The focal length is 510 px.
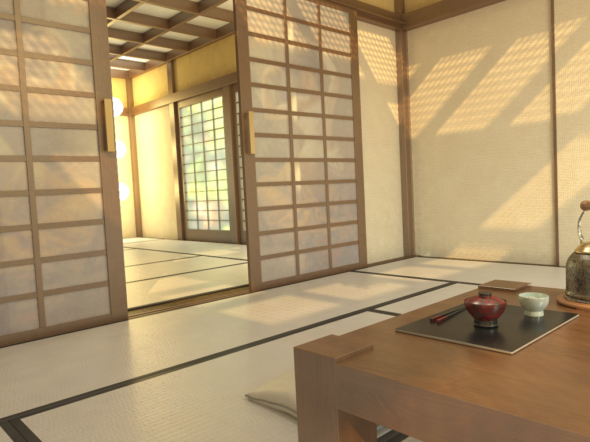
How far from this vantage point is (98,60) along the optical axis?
2919 mm

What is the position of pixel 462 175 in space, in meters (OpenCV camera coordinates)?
(1.55, -0.42, 4.73)

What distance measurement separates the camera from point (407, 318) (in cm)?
141

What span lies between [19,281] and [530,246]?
3.81 meters

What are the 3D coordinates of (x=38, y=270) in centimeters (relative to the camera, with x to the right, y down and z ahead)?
(-136, 26, 271)

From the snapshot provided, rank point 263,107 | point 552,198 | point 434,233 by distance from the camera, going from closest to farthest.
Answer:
point 263,107 < point 552,198 < point 434,233

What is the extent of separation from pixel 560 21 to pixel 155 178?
22.1ft

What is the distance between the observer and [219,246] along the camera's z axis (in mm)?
6948

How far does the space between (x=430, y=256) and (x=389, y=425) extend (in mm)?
4221

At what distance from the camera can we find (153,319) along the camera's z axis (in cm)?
297

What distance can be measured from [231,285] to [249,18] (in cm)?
199

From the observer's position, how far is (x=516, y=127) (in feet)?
14.2

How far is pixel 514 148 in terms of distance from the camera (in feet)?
14.3

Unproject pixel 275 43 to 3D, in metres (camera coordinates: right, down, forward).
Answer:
(-0.15, -1.33, 3.83)

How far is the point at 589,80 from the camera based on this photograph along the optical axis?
3.88m

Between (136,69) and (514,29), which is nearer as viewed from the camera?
(514,29)

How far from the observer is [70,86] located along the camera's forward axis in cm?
282

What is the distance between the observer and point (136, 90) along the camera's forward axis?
9.19m

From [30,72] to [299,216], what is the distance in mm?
2093

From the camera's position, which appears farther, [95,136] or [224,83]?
[224,83]

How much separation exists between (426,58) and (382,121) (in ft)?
2.44

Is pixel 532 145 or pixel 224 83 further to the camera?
pixel 224 83

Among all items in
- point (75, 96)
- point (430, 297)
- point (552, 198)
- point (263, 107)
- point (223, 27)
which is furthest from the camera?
point (223, 27)
